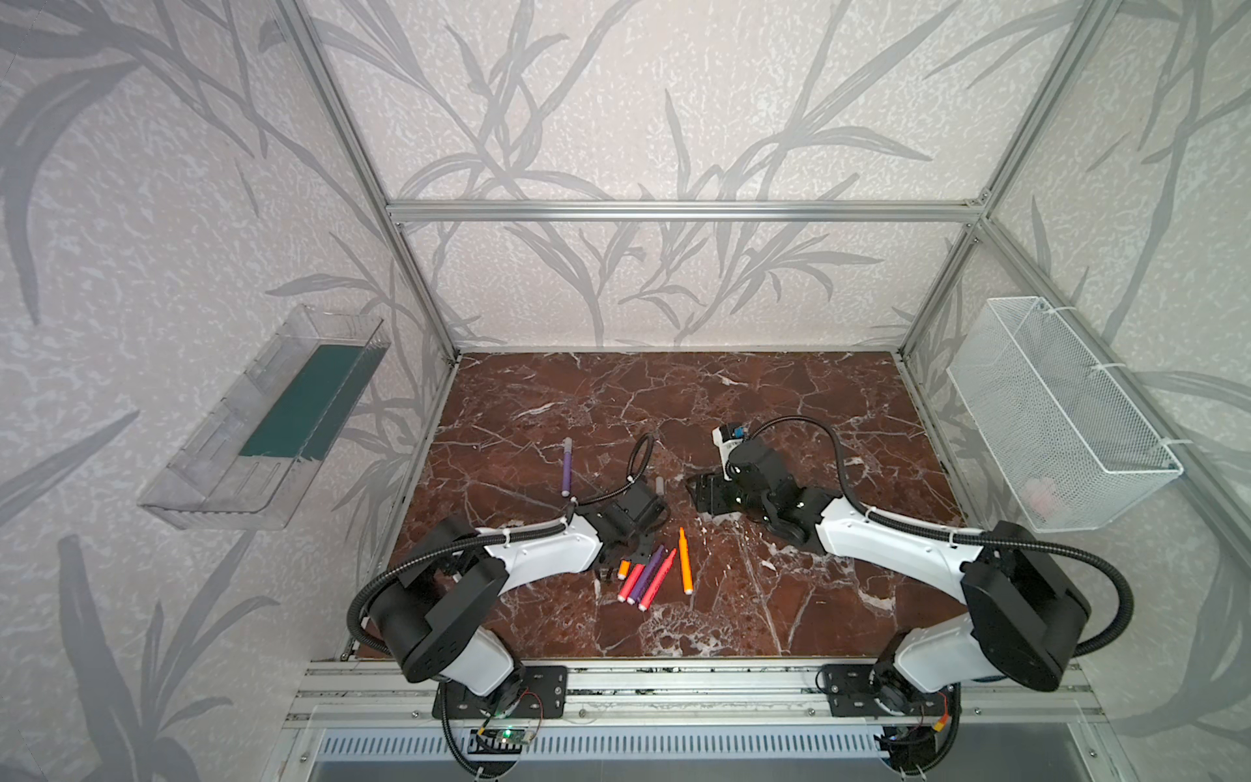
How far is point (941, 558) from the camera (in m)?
0.482
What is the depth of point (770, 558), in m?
0.895
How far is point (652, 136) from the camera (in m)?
0.880
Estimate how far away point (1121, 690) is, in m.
0.709
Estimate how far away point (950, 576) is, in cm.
47.6
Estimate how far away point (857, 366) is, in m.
1.210
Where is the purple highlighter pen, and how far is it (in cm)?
(567, 479), 99.1 cm
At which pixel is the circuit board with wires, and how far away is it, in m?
(481, 741), 0.727 m
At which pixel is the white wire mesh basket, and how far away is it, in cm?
(1083, 455), 62.4 cm
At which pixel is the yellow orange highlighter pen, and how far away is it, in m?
(685, 558), 0.884 m
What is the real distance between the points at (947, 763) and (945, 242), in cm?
95.9
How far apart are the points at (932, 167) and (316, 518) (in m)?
1.285
